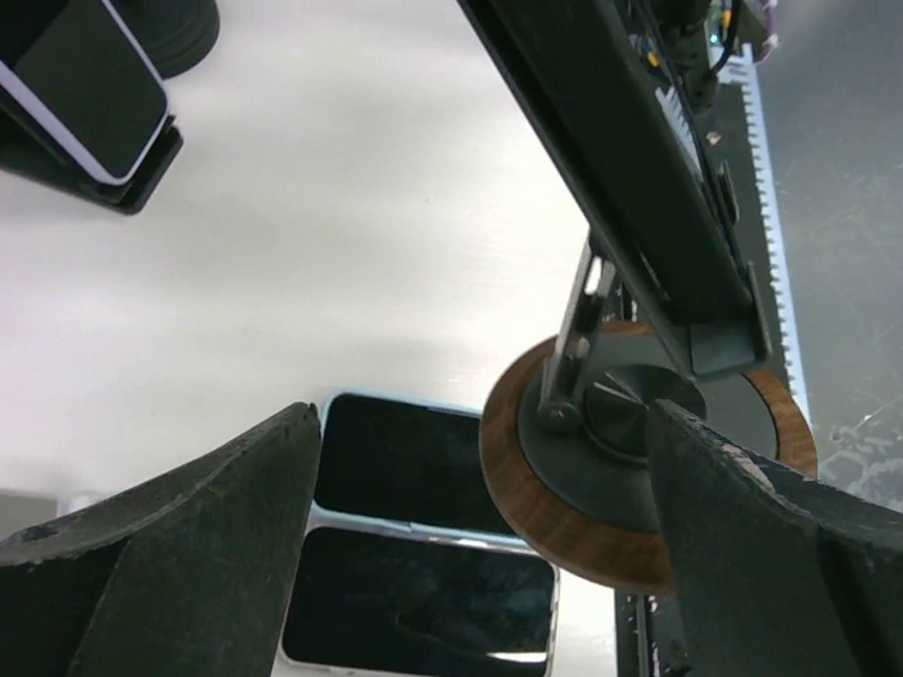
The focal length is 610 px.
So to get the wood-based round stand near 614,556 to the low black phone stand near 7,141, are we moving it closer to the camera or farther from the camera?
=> Farther.
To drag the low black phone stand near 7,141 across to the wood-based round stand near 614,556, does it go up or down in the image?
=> Down.
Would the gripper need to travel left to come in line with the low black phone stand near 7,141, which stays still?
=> Yes.
